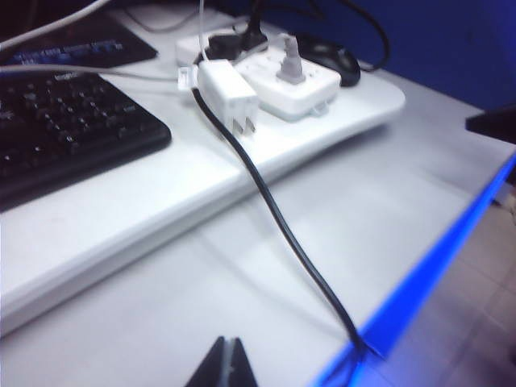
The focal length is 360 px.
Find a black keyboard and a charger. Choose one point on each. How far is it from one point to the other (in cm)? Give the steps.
Black keyboard: pixel (70, 126), depth: about 28.8 cm
Charger: pixel (228, 96), depth: about 31.0 cm
Gap across the image: about 12.5 cm
Depth gap = 31.0 - 28.8 = 2.2 cm
Straight-line distance = sqrt(gap across the image^2 + depth gap^2) = sqrt(12.5^2 + 2.2^2) = 12.7 cm
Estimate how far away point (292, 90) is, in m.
0.36
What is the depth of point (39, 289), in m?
0.21
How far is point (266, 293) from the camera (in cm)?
27.6
